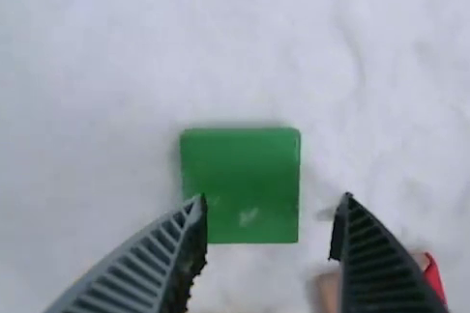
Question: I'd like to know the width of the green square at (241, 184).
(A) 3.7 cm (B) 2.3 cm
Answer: A

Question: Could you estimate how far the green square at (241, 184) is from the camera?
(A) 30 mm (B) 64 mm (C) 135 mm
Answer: C

